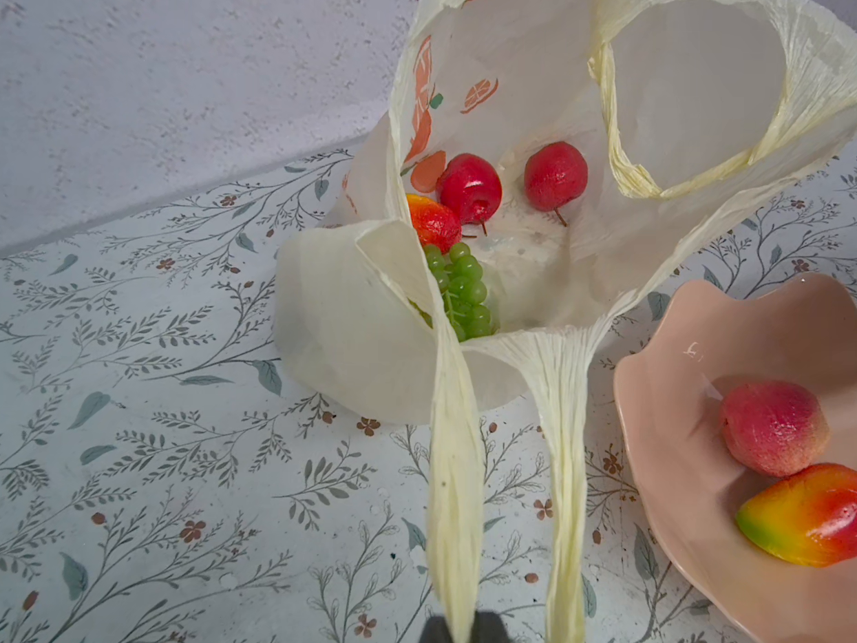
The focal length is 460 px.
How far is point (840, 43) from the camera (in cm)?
23.0
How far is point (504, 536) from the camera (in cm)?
29.1
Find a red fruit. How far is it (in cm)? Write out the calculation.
Position in the image: (554, 169)
Edge pixels: (538, 152), (570, 201)
Apparent size = √((570 − 538)² + (201 − 152)²) = 59 px
Actual size ≈ 5.1 cm
Distance from the camera = focal length × actual size / apparent size = 460 × 5.1 / 59 = 39.8 cm
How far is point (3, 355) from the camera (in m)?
0.363
